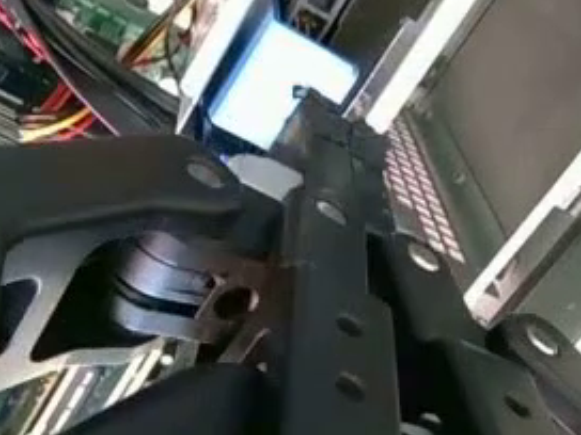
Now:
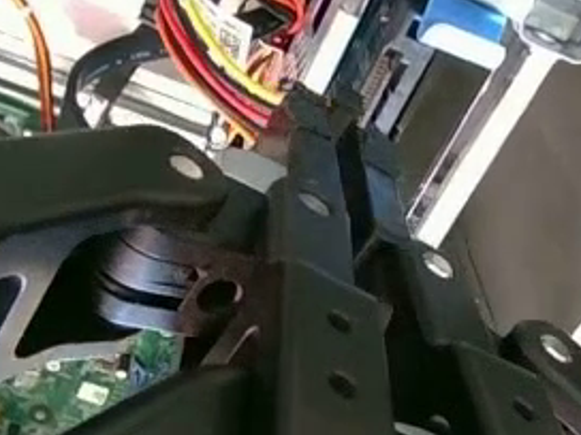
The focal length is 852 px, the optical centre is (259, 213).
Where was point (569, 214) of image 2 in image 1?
[578, 65]
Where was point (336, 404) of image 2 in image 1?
on the gripper
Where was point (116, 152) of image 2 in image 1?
on the gripper
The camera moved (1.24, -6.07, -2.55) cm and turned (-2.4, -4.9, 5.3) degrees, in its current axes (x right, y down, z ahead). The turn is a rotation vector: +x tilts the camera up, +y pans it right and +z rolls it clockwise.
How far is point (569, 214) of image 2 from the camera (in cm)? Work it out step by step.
Same point in image 1: (578, 65)
Lens distortion: small
With the camera's turn undone = (578, 65) rotated by (2.4, 4.9, -5.3) degrees = (650, -12)
Shift in y = -12 - 214 = -226 px
Pixels from centre = -12 - 213 = -225 px
Depth = (focal length * move down - pixels from centre * move ahead) / shift = (852 * (-6.07) - (-225) * (-2.55)) / (-226) = (-5171.64 - 573.75) / (-226) = -5745.39 / (-226) = 25.4 cm
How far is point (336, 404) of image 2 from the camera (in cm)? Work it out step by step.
Same point in image 1: it moves with the camera, so can't triangulate
Depth by eye ≈ 7.9 cm
